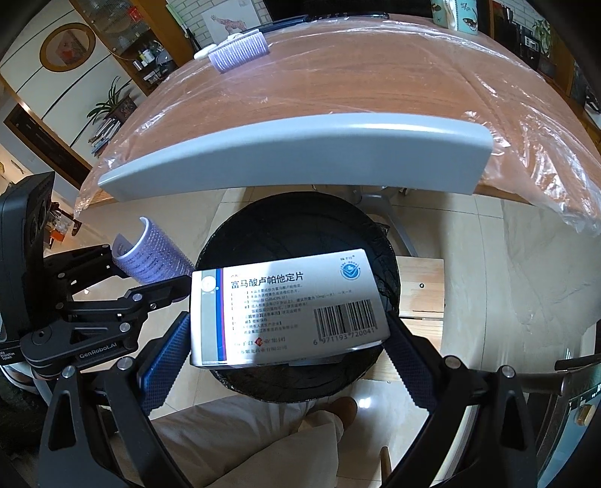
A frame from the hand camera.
The box located at [289, 307] is how far from the camera, in centimeters? No need to be exact.
10 cm
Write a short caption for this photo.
A gripper holds a white medicine box over a round black bin beside a plastic-covered table.
In the actual world, pixel [364, 423] is how far from pixel [98, 302], in centimeters? No need to be exact.
89 cm
Judging from the image, how far is the box located at [289, 307] from pixel [214, 100], in centimeters? No need to be exact.
20 cm
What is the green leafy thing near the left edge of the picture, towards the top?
It is a potted plant with long, thin leaves.
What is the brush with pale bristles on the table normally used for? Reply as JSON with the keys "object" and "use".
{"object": "brush", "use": "scrubbing or cleaning surfaces"}
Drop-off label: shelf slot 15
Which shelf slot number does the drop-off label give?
The label gives shelf slot 15.
